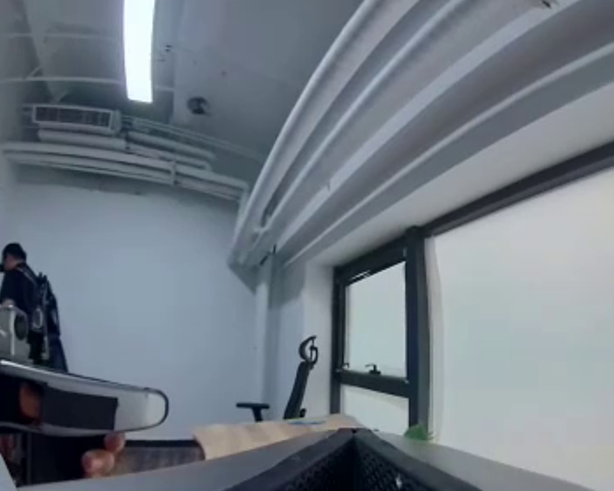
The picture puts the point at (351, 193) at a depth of 5.2 feet.
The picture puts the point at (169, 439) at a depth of 6.6 feet.
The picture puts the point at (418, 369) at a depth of 3.7 feet.
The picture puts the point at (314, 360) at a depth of 5.3 feet.
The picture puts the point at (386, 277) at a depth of 5.4 feet.
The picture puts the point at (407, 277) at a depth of 4.5 feet.
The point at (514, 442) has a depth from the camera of 2.1 feet.
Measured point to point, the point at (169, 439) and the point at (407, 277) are 8.4 feet apart.
